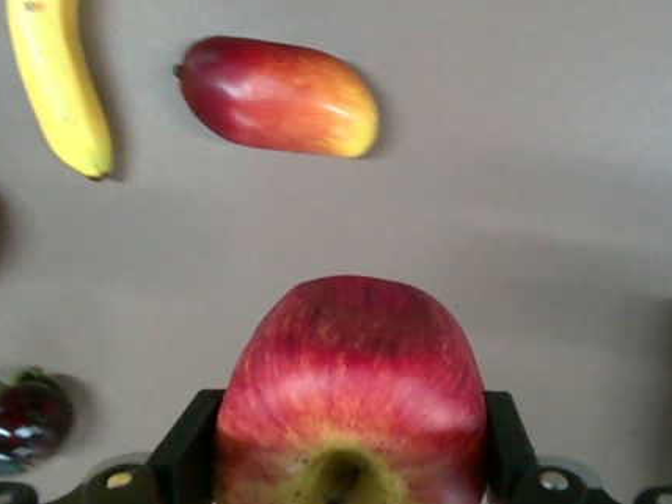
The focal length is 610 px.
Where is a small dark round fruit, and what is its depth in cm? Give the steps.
Location: (21, 424)
Endpoints: (7, 383), (31, 468)
Size in pixels = sqrt((31 - 7)^2 + (468 - 383)^2) = 88 px
Real size ≈ 5.7 cm
Depth = focal length * real size / size in pixels = 610 * 5.7 / 88 = 39.5 cm
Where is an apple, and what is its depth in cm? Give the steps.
Location: (352, 421)
Endpoints: (217, 426), (485, 426)
Size in pixels = 485 - 217 = 268 px
Real size ≈ 6.1 cm
Depth = focal length * real size / size in pixels = 610 * 6.1 / 268 = 13.9 cm
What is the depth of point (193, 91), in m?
0.35
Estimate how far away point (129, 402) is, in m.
0.43
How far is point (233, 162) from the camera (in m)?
0.41
